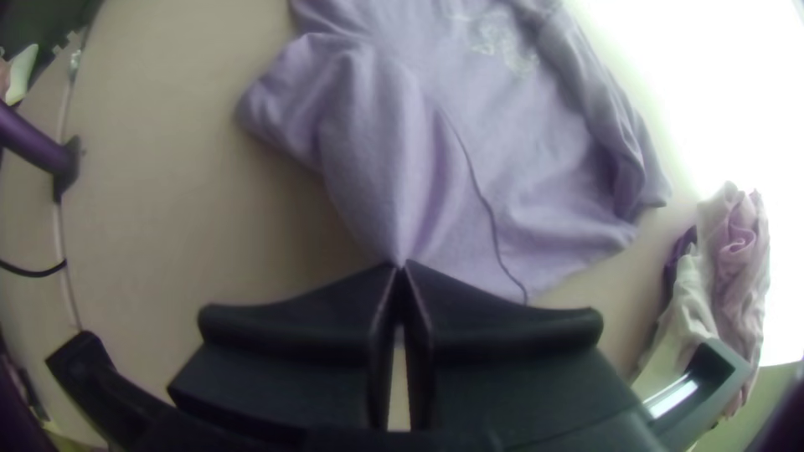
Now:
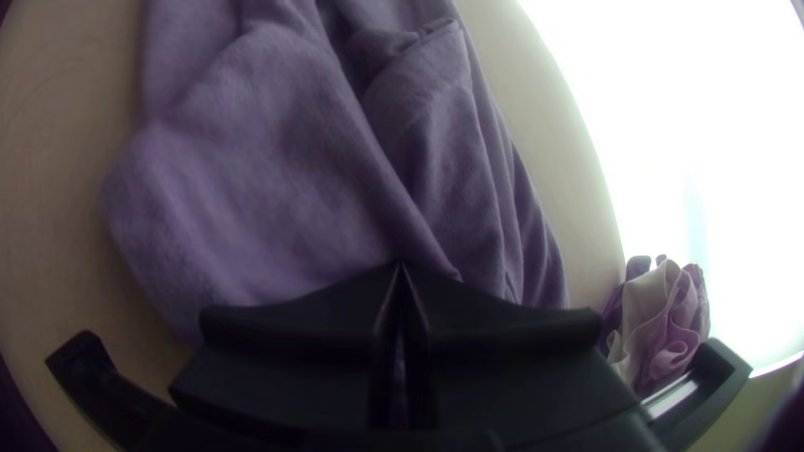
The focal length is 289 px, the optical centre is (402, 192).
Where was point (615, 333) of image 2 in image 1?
[692, 244]
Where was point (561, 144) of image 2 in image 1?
[630, 95]
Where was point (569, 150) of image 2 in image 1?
[638, 100]
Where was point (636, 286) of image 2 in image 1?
[704, 203]
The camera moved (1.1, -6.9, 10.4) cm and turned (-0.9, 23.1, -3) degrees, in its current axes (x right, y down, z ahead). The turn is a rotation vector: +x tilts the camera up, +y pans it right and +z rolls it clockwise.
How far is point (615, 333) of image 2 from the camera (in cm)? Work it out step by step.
Match in image 1: (692, 244)
Lens distortion: too large to triangulate
Estimated depth ≈ 19.7 cm
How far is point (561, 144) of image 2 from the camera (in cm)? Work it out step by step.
Match in image 1: (630, 95)
Lens distortion: too large to triangulate
Estimated depth ≈ 25.4 cm
